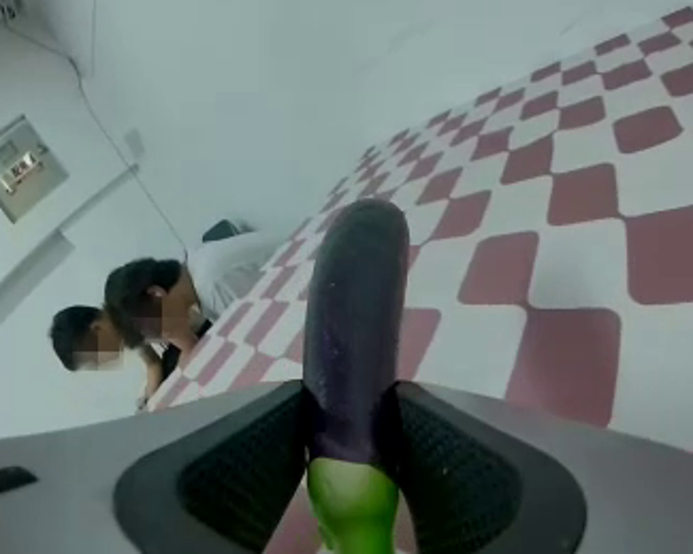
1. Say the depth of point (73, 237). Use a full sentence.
Point (73, 237) lies at roughly 166.6 cm from the camera.
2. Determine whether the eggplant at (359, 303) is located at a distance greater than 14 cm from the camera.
nope
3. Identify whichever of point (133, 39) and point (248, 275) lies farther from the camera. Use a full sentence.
Comparing how far point (133, 39) and point (248, 275) are from the camera, the farther is point (133, 39).
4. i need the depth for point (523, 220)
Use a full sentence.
The range from the camera to point (523, 220) is 28.2 cm.
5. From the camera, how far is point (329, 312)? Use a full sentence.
From where the picture was taken, point (329, 312) is about 11.3 cm away.
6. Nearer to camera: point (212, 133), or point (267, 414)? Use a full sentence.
Between point (212, 133) and point (267, 414), the one more in the foreground is point (267, 414).
